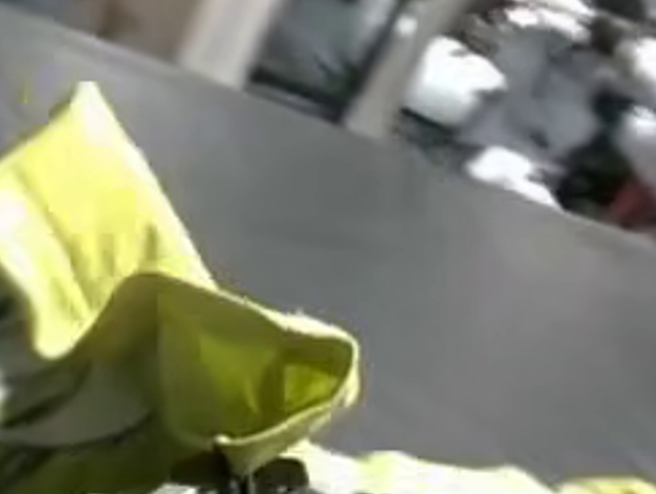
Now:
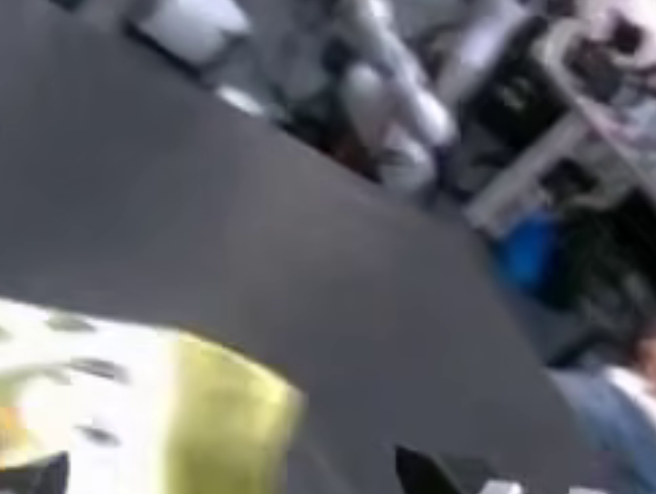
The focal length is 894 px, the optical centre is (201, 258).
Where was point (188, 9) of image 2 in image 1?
[444, 77]
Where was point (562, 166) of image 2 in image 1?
out of view
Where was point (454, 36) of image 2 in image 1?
out of view
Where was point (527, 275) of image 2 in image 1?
out of view
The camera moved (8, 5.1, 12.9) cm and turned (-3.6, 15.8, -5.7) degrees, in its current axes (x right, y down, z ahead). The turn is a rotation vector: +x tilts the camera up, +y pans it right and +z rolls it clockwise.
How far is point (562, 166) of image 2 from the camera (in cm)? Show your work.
Same point in image 1: out of view, so can't triangulate
Depth by eye: about 386.0 cm
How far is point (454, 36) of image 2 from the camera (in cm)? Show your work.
Same point in image 1: out of view, so can't triangulate
Depth by eye: about 189.3 cm
